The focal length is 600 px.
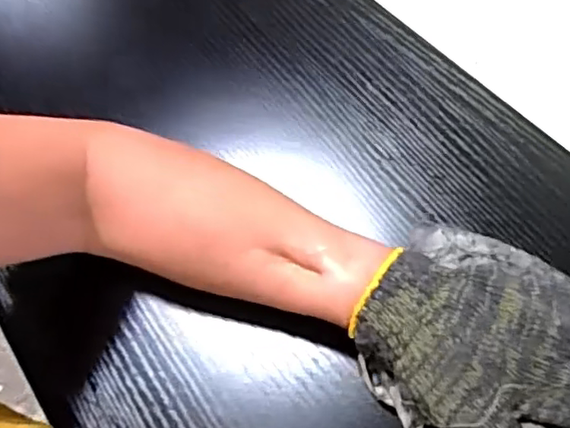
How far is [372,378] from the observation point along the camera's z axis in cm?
32.3

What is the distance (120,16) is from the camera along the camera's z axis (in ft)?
2.35

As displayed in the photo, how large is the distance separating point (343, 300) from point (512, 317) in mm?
85

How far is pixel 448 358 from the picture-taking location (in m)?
0.26

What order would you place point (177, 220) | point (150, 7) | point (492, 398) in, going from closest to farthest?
point (492, 398) < point (177, 220) < point (150, 7)

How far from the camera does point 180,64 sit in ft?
2.46

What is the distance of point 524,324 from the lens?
262 millimetres

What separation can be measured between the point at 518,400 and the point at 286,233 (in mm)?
138

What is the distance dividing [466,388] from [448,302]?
0.04 meters

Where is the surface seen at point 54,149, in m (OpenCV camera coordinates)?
(-0.115, -0.035, 0.330)

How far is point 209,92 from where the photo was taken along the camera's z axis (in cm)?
75.3

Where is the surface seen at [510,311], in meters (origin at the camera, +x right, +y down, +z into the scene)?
(0.104, 0.045, 0.268)

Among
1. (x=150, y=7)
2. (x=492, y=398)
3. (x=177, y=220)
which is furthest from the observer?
(x=150, y=7)

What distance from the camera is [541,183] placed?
13.65 inches

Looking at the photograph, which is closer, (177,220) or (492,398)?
(492,398)

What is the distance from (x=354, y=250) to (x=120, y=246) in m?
0.12

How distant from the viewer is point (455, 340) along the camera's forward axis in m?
0.26

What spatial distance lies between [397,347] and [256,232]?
9.5 cm

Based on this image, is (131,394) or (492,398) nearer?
(492,398)

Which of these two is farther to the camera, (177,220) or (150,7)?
(150,7)

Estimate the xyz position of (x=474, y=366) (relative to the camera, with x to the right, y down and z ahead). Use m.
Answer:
(0.083, 0.066, 0.259)

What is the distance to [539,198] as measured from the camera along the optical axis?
34.7 centimetres

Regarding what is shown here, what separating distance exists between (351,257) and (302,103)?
1.271ft
